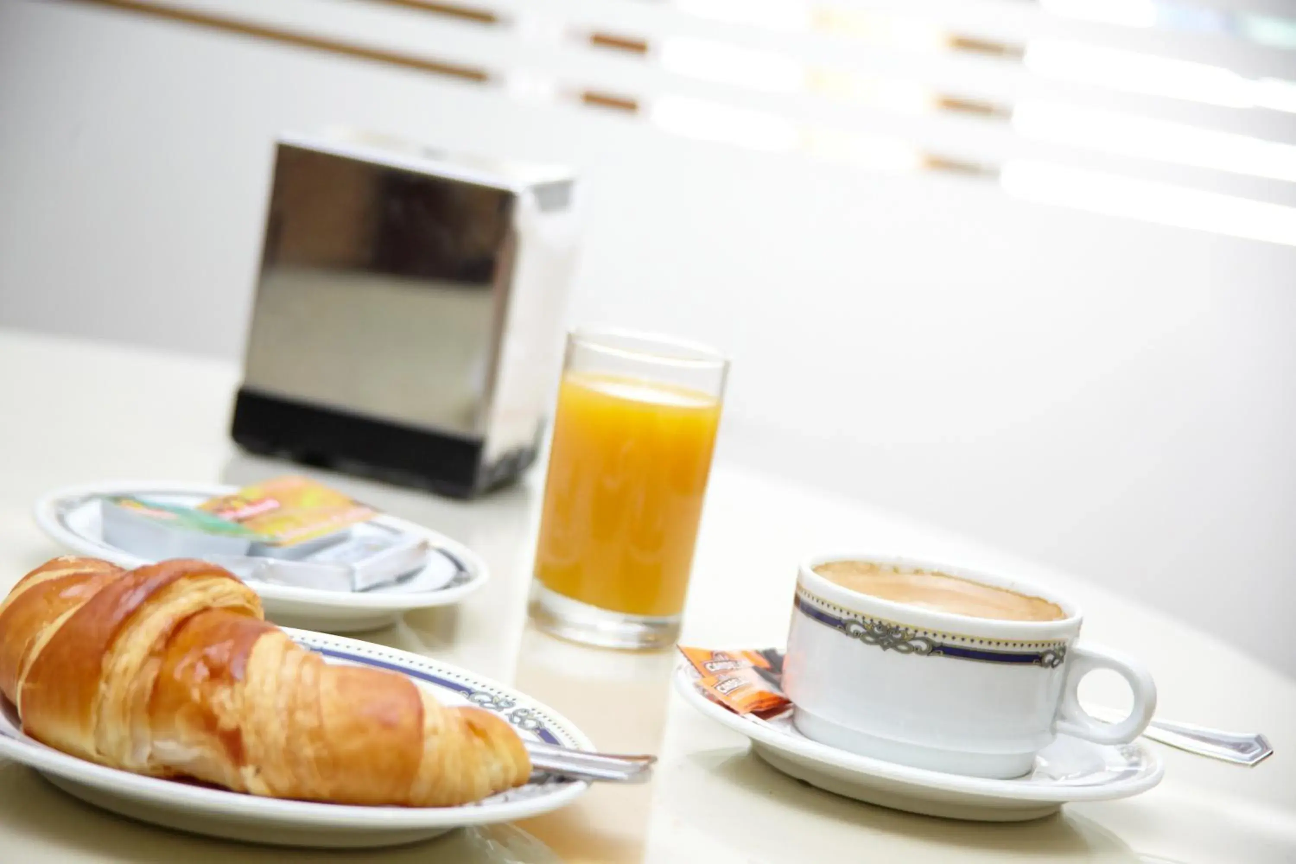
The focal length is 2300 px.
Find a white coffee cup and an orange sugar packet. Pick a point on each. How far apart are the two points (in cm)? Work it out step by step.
White coffee cup: at (944, 676), depth: about 71.0 cm
Orange sugar packet: at (738, 679), depth: about 75.6 cm
Offset across the image: about 6.2 cm
Depth offset = 75.6 - 71.0 = 4.6 cm
Straight-line distance = sqrt(offset across the image^2 + depth offset^2) = sqrt(6.2^2 + 4.6^2) = 7.7 cm
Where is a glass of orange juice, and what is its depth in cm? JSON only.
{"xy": [625, 486], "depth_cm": 86.0}
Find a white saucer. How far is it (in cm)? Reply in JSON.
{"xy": [936, 786], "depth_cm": 69.3}
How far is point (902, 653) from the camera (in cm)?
71.1
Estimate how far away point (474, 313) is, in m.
1.03
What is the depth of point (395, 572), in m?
0.83
